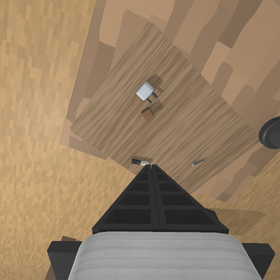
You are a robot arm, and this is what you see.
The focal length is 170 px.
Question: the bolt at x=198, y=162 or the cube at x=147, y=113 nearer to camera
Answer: The cube.

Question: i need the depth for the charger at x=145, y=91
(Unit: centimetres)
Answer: 38.2 cm.

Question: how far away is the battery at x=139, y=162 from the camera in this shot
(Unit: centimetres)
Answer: 48.2 cm.

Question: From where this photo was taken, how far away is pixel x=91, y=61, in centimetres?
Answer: 37.4 cm.

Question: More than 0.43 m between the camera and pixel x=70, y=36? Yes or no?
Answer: Yes.

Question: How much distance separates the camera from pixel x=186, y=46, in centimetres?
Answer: 36.3 cm.

